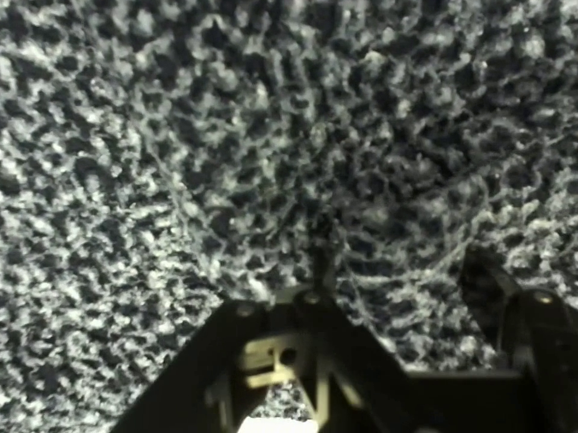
whats closer to the camera point 108,377 or point 324,255
Answer:
point 324,255
Check if point 500,107 is closer to camera than point 111,341.
Answer:
Yes.
camera to point 20,375 longer than camera to point 270,376?
Answer:
Yes.
Quick one: depth of point 536,377, in millimetres? Roughly is fine. Leave out the unit.
Answer:
85
how far between point 111,341 and point 20,375
(in millimetres) Roughly is fine. Leave out the unit.
Answer:
46
